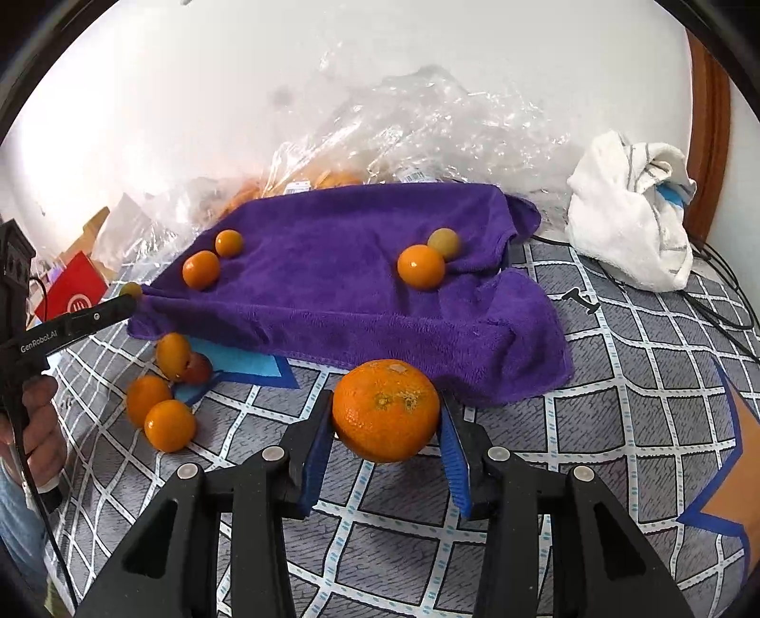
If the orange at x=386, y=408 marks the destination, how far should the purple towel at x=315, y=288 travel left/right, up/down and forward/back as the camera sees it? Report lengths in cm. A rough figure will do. Right: 6 centimeters, then down: 6 centimeters, then back: 13 centimeters.
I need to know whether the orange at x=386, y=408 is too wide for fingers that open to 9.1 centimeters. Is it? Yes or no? No.
